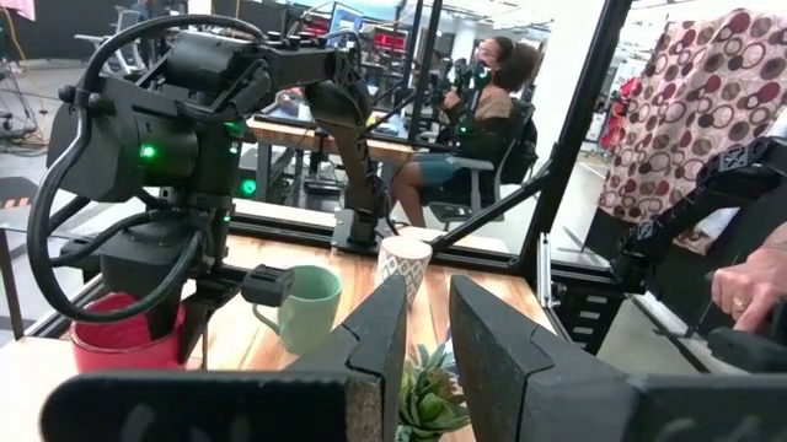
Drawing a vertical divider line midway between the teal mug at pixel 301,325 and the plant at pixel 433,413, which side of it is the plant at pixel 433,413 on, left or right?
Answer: Right
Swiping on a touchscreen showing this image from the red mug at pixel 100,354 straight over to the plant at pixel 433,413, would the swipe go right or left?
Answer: Right
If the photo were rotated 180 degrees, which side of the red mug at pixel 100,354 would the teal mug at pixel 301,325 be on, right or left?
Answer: Left
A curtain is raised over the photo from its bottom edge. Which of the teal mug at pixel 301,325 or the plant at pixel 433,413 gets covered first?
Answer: The plant
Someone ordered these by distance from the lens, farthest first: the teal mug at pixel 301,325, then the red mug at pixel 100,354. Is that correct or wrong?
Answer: Correct
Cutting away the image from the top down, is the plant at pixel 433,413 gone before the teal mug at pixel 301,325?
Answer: No
